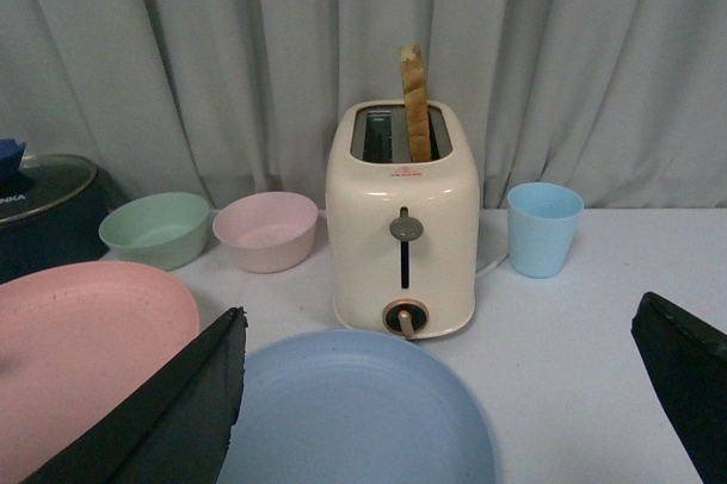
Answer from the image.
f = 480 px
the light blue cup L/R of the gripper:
Right
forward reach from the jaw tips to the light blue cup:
0.314 m
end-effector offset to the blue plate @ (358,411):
0.027 m to the left, 0.253 m down and 0.160 m forward
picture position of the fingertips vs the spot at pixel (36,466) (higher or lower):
Higher
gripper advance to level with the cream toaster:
0.209 m
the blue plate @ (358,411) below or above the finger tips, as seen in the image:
Below
